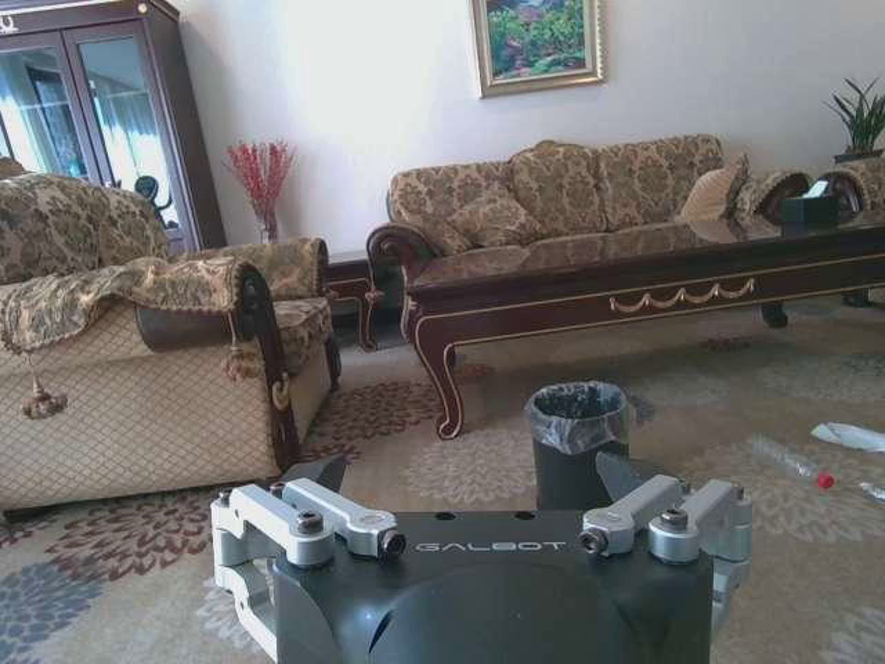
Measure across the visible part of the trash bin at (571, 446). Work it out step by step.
Physical size: about 20.2 cm
Edge pixels: (534, 449), (628, 443)
Size in the image = sqrt((628 - 534)^2 + (449 - 443)^2) = 94 px
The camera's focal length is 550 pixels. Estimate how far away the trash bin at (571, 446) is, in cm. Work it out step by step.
Depth = focal length * physical size / size in the image = 550 * 20.2 / 94 = 118.2 cm
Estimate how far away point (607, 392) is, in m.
1.309
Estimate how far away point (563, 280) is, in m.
1.653
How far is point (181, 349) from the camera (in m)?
1.369
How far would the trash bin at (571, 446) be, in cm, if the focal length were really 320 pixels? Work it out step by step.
Depth = focal length * physical size / size in the image = 320 * 20.2 / 94 = 68.8 cm
